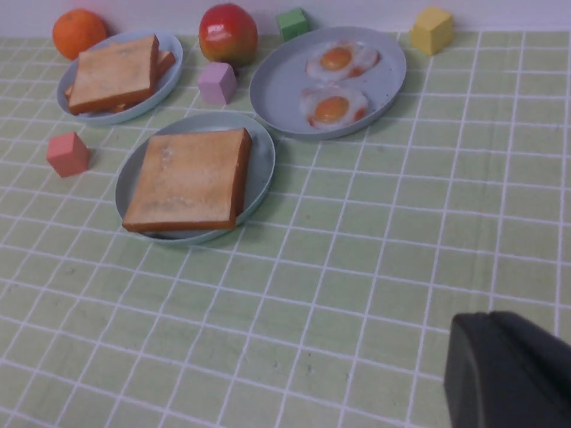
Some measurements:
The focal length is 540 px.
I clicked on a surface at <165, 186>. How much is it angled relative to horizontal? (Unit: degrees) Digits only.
5

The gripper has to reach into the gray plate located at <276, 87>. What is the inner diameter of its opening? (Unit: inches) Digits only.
7.0

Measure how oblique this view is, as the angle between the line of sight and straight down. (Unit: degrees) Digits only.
40

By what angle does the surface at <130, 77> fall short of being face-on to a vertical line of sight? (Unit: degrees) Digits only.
2

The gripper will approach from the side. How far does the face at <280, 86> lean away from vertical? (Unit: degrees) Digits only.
86

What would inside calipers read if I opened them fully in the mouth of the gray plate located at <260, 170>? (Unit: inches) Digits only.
6.9

